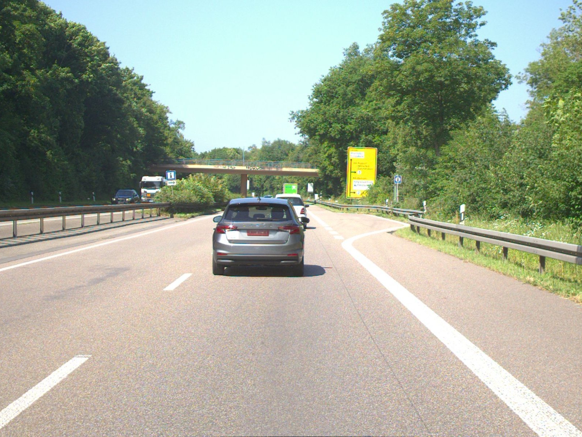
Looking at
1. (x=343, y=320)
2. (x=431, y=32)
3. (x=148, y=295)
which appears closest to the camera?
(x=343, y=320)

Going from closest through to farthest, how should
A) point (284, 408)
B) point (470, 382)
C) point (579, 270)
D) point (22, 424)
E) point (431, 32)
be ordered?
point (22, 424), point (284, 408), point (470, 382), point (579, 270), point (431, 32)

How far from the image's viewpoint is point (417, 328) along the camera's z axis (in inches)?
574

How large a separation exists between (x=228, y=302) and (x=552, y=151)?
18084 millimetres

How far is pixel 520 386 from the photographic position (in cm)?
1015

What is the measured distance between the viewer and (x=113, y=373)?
1086 centimetres

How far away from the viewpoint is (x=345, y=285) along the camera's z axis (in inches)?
830

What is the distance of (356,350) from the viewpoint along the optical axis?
489 inches

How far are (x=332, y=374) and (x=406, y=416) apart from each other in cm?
200

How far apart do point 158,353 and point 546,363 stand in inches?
146

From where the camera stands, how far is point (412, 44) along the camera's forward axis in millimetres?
69334

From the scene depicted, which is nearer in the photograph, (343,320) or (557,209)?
(343,320)

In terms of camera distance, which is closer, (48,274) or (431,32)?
(48,274)

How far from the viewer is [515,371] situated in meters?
11.0

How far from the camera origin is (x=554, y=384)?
10.2 meters

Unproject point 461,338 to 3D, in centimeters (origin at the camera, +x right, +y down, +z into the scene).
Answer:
(185, 130, 1356)

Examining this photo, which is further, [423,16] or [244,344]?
[423,16]

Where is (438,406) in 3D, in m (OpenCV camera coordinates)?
(1.08, 1.37, 9.12)

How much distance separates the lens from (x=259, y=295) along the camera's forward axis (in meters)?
18.9

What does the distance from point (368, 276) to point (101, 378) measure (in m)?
13.7

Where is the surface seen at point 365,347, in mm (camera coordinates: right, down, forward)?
(759, 1300, 12676)

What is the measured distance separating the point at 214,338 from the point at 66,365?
2.44 metres

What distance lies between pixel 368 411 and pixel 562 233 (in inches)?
689
